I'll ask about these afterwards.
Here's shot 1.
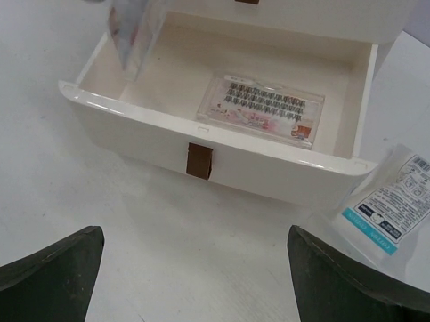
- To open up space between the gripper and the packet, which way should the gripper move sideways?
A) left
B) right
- A
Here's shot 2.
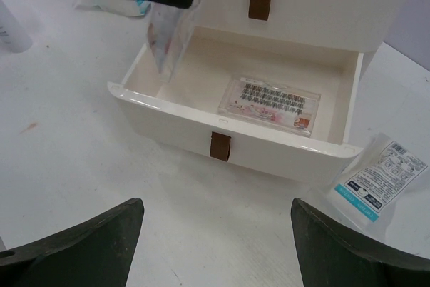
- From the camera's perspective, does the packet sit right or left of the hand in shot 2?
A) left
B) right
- B
